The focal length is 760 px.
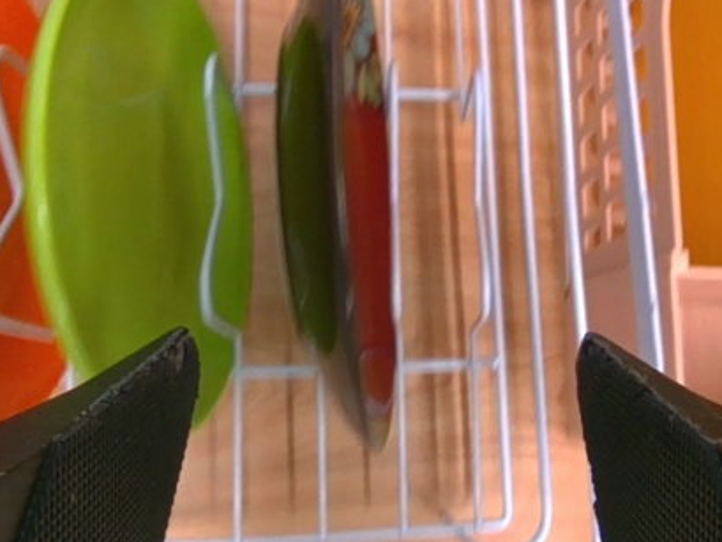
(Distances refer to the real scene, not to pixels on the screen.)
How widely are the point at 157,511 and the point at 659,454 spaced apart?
0.08m

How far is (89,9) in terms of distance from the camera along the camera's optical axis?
191mm

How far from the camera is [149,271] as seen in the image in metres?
0.22

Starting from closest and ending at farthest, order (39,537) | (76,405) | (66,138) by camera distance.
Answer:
(39,537) → (76,405) → (66,138)

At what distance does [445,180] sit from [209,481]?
0.16m

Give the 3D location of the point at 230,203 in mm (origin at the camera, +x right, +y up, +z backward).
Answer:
(-47, 24, -277)

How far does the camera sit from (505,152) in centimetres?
33.6

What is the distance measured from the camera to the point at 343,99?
0.20m

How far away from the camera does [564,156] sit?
1.088ft

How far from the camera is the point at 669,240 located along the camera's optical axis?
0.804 ft

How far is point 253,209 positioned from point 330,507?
4.87 inches

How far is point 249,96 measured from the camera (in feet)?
1.05

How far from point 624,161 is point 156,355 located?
182mm

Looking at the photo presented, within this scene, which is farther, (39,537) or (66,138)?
(66,138)

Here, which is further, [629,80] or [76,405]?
[629,80]

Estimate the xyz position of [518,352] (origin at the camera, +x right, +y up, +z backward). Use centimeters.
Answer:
(6.7, -3.4, -32.3)

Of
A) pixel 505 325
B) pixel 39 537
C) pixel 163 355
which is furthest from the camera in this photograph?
pixel 505 325

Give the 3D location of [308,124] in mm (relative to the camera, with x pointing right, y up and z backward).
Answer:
(-14, 39, -202)

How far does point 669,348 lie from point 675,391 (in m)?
0.14

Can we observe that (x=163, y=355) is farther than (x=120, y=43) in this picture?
No

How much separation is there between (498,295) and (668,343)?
0.304 feet

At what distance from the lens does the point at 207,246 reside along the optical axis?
24.3 cm

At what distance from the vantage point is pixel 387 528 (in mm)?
305
